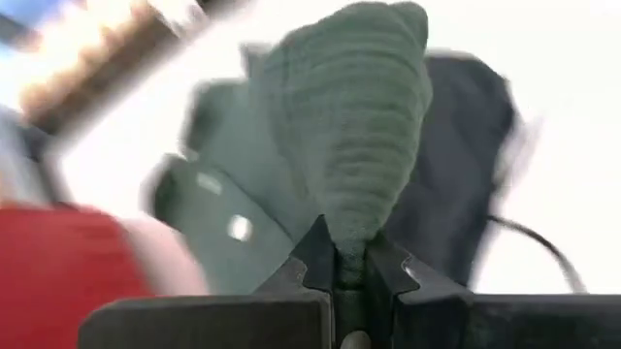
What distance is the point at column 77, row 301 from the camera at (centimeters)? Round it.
about 29 cm

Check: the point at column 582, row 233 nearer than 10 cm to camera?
no

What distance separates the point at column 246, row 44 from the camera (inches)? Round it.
about 16 in

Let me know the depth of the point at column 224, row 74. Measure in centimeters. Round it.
about 41 cm

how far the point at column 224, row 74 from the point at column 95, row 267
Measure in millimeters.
about 273 mm

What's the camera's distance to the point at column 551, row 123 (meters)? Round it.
about 0.30 m

